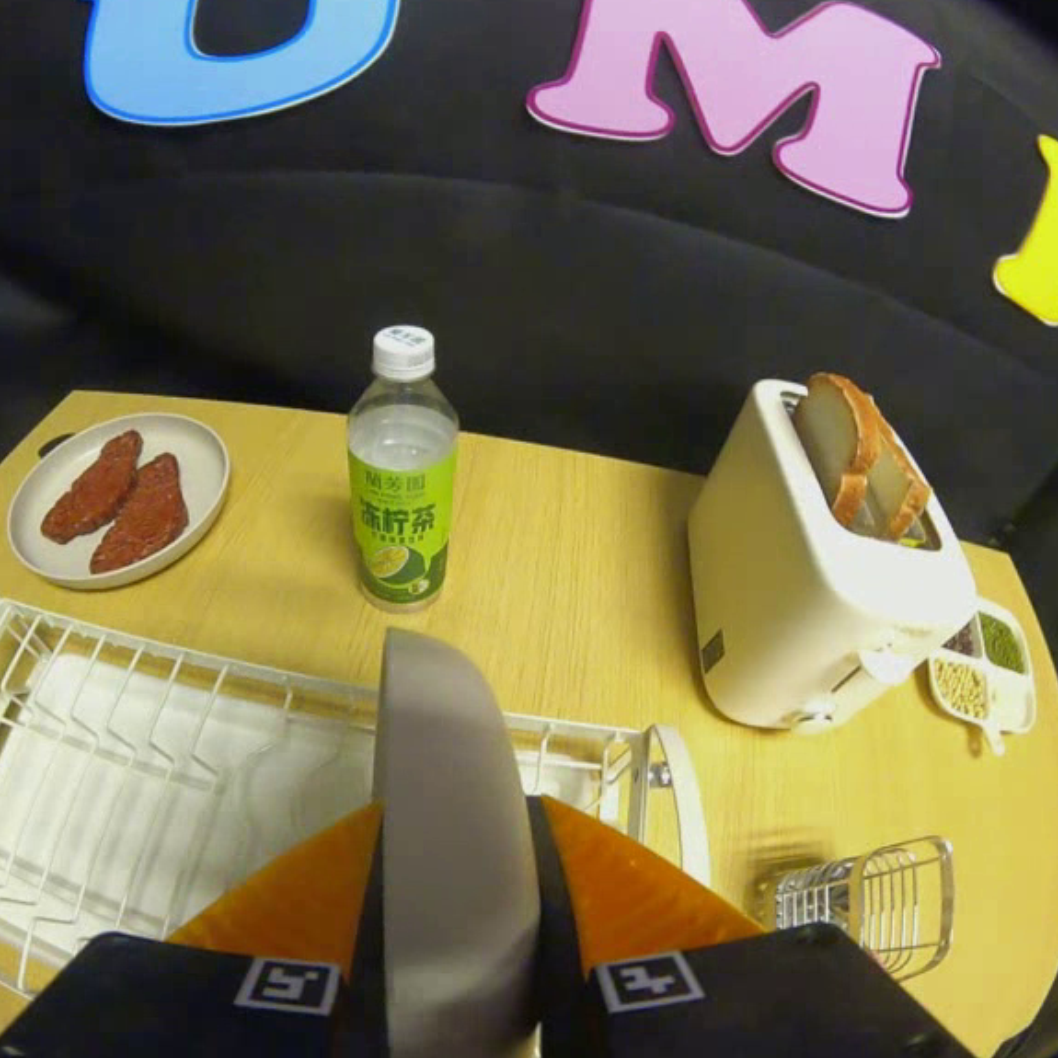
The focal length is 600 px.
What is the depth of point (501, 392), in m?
0.556
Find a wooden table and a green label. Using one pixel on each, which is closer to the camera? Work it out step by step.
Wooden table: pixel (563, 584), depth ~ 42.4 cm
Green label: pixel (402, 488), depth ~ 29.6 cm
Depths: 29.6 < 42.4
Closer to the camera: green label
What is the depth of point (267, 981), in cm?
6.0
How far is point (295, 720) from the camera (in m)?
0.316
